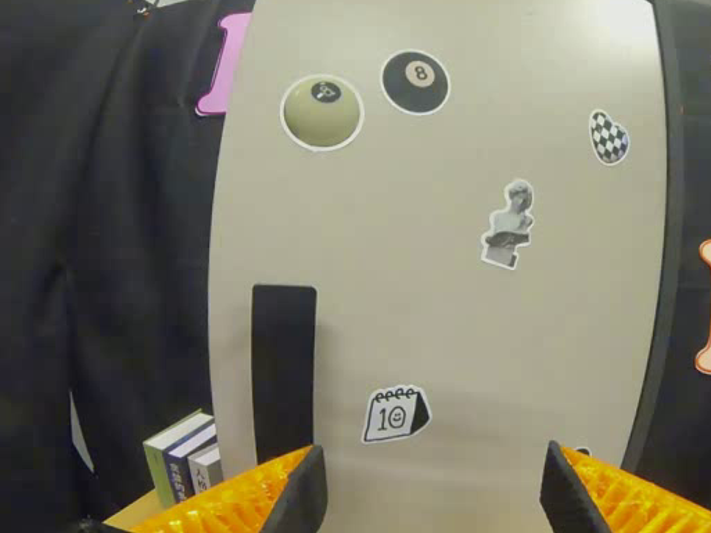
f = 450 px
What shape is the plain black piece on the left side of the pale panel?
It is a tall, narrow rectangle.
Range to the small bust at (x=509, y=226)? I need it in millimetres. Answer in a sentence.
The camera sees the small bust at (x=509, y=226) at a depth of 271 millimetres.
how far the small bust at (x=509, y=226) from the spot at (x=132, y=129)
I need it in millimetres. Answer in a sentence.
The small bust at (x=509, y=226) and the spot at (x=132, y=129) sit about 978 millimetres from each other.
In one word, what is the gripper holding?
Nothing
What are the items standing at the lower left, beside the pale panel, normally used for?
Reading
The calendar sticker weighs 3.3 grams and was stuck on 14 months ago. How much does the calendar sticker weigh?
The calendar sticker weighs 3.3 grams.
